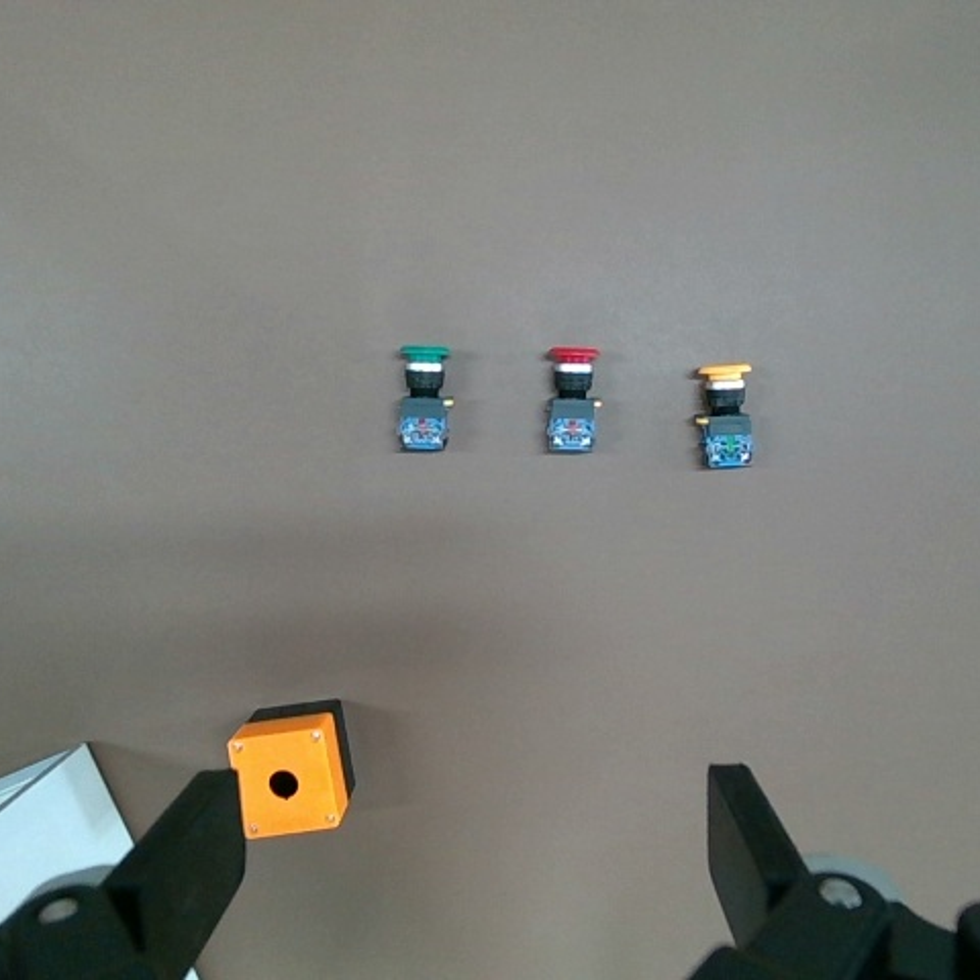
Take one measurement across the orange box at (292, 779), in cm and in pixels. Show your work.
Actual span ≈ 9.4 cm
Edges: (283, 708), (300, 831)
Span in pixels = √((300 − 283)² + (831 − 708)²) = 124 px
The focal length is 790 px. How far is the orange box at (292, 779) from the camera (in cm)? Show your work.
Distance = focal length × actual span ÷ span in pixels = 790 × 9.4 ÷ 124 = 59.9 cm
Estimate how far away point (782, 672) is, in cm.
64.2
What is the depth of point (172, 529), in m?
0.623
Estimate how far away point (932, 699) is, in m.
0.646
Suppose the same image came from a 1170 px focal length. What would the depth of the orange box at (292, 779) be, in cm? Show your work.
Distance = focal length × actual span ÷ span in pixels = 1170 × 9.4 ÷ 124 = 88.7 cm
